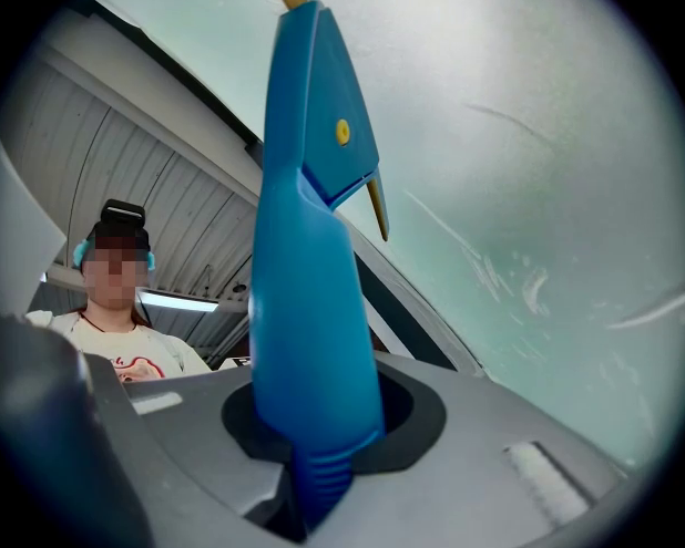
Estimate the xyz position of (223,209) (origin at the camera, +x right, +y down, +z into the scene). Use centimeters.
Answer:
(-128.8, -68.5, 151.1)

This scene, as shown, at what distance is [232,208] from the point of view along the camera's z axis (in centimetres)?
157.2

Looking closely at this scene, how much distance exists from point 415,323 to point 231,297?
121.68 inches

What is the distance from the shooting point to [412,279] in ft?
1.366

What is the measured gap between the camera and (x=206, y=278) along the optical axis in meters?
1.991

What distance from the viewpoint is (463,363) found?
33.6 cm

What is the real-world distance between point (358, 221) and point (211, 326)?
3679mm

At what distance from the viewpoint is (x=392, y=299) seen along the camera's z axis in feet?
1.447

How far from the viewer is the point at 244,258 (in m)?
2.205

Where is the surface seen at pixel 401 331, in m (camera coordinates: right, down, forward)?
(0.158, 0.155, 0.425)

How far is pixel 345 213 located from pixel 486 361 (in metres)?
0.567

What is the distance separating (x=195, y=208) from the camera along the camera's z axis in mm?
1294

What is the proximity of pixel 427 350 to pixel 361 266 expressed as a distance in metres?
0.292

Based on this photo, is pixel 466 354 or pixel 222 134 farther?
pixel 222 134

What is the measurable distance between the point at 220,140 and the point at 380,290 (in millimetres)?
1493

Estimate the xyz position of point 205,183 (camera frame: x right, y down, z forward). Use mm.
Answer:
(-1301, -851, 1196)

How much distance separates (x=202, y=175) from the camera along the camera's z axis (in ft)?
3.684

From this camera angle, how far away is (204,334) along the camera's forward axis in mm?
2803

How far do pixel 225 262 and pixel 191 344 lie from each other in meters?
2.437
